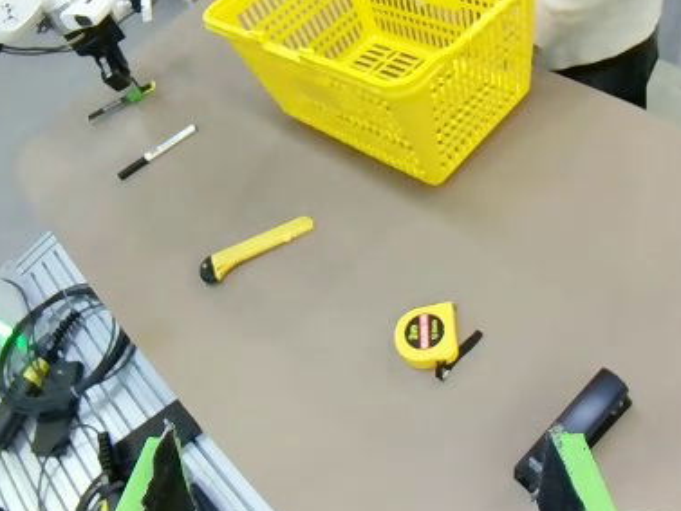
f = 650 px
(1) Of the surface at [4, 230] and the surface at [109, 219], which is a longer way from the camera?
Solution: That's the surface at [4, 230].
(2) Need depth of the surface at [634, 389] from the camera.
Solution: Close to 531 millimeters.
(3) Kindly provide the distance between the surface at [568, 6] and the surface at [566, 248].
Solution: Roughly 308 millimeters in a straight line.
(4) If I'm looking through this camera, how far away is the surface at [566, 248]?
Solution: Maybe 635 millimeters.
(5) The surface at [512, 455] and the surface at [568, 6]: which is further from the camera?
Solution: The surface at [568, 6] is further.
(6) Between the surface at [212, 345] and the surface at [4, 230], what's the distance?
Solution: The distance is about 2251 millimeters.
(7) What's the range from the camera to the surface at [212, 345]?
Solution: Close to 707 millimeters.
